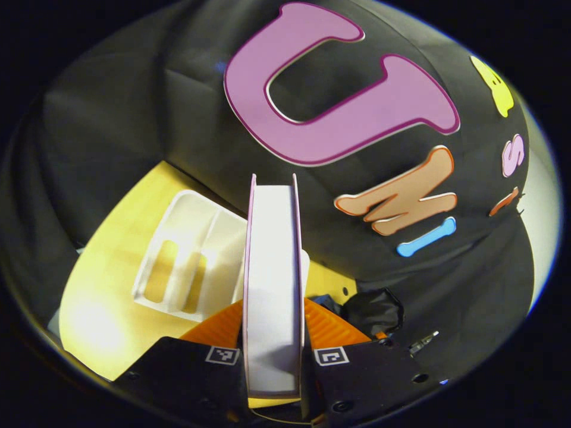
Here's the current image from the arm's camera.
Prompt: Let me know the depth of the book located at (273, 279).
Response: About 9.8 centimetres from the camera.

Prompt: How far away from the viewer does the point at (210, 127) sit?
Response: Looks like 30.7 centimetres.

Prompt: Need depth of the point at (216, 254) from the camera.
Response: Looks like 44.8 centimetres.

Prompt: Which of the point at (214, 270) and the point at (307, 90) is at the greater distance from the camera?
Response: It's the point at (214, 270).

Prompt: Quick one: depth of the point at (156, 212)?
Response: Roughly 39.7 centimetres from the viewpoint.

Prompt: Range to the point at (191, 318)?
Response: That's 31.9 centimetres.

